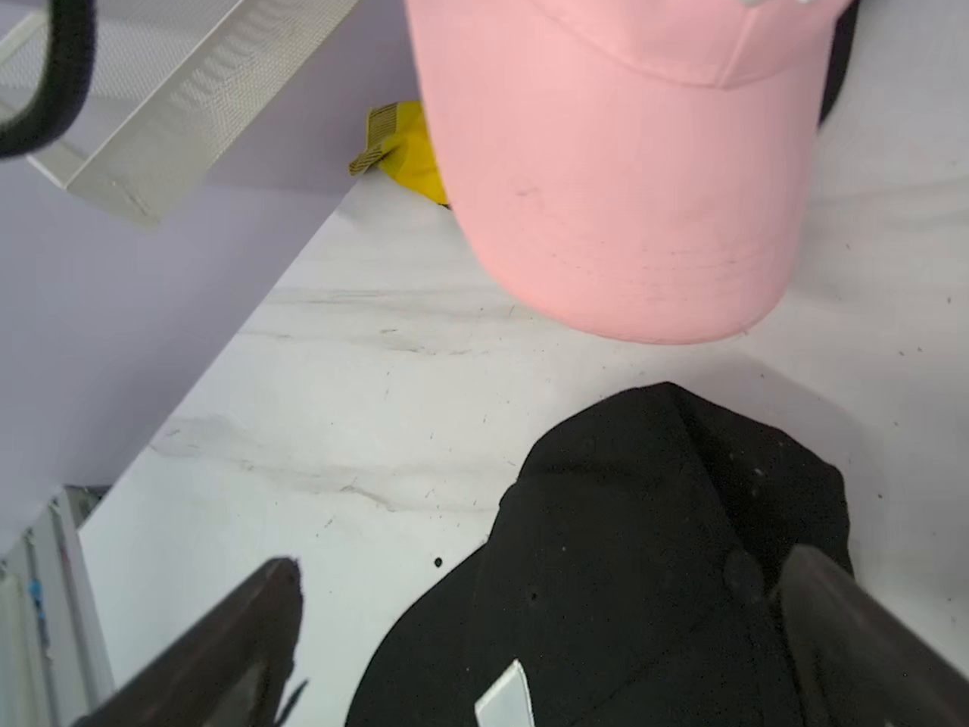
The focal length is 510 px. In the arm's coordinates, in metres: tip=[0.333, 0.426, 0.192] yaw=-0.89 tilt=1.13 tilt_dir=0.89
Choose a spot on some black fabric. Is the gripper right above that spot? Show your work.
Black fabric: at (608, 589)
Spot straight below the gripper: (656, 627)
Error right in the picture ≈ -0.015 m
Error up in the picture ≈ 0.011 m
Picture right, in the arm's axes = (cos(yaw), sin(yaw)) = (cos(-0.89), sin(-0.89)) = (0.629, -0.777)
Picture up, in the arm's axes = (-sin(yaw), cos(yaw)) = (0.777, 0.629)
Move = error right × picture right + error up × picture up = -0.015 × (0.629, -0.777) + 0.011 × (0.777, 0.629) = (-0.001, 0.019) m
New position = tip + move = (0.333, 0.426) + (-0.001, 0.019) = (0.332, 0.445) m
Length of the move = √((-0.001)² + 0.019²) = 0.019 m
Lined up (within 0.02 m)? 0.019 < 0.02, so yes
